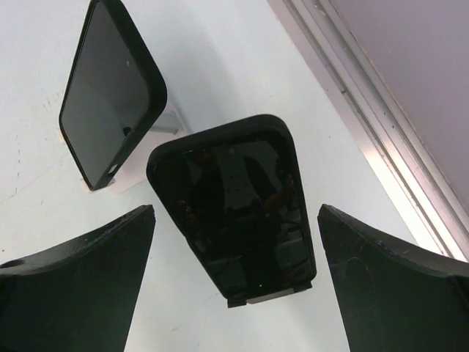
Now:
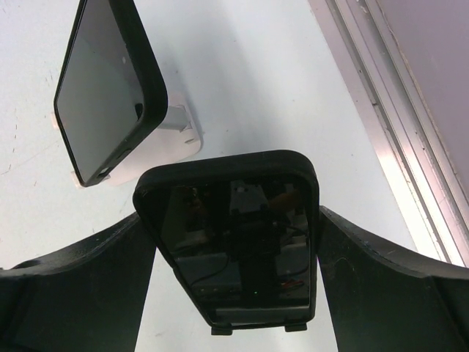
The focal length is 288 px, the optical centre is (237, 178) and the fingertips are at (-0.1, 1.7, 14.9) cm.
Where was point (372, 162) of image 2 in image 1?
[349, 141]
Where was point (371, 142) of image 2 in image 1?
[345, 124]
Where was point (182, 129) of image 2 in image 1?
[175, 132]
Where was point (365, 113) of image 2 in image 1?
[336, 100]
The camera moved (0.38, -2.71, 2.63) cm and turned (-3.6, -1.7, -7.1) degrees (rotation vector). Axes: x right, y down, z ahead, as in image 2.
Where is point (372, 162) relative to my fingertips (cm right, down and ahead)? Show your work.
Match in image 1: (349, 141)
Lens distortion: small
Without the rotation = (349, 141) rotated by (3.6, 1.7, 7.1) degrees = (365, 137)
Disparity in y = 137 − 162 = -25 px
Pixels from centre = 137 − 178 = -41 px
Depth = (focal length × move down − pixels from centre × move ahead) / disparity = (288 × (-2.71) − (-41) × 2.63) / (-25) = (-780.48 − (-107.83)) / (-25) = -672.65 / (-25) = 26.9 cm
Right of the camera = (x − centre x) × depth / focal length = (372 − 237) × 26.9 / 288 = 12.6 cm
Down from the camera = (y − centre y) × depth / focal length = (162 − 178) × 26.9 / 288 = -1.5 cm
From the fingertips = (right, down, depth) − fingertips = (12.6, -1.5, 26.9) − (-0.1, 1.7, 14.9) = (12.7, -3.2, 12.0) cm
Between the fingers? no
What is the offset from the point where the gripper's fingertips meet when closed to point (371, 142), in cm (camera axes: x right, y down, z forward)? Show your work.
Match in image 1: (345, 124)
Lens distortion: small
Without the rotation = (345, 124) rotated by (3.6, 1.7, 7.1) degrees = (363, 119)
Disparity in y = 119 − 142 = -23 px
Pixels from centre = 119 − 178 = -59 px
Depth = (focal length × move down − pixels from centre × move ahead) / disparity = (288 × (-2.71) − (-59) × 2.63) / (-23) = (-780.48 − (-155.17)) / (-23) = -625.31 / (-23) = 27.2 cm
Right of the camera = (x − centre x) × depth / focal length = (371 − 237) × 27.2 / 288 = 12.7 cm
Down from the camera = (y − centre y) × depth / focal length = (142 − 178) × 27.2 / 288 = -3.4 cm
From the fingertips = (right, down, depth) − fingertips = (12.7, -3.4, 27.2) − (-0.1, 1.7, 14.9) = (12.8, -5.1, 12.3) cm
Between the fingers? no
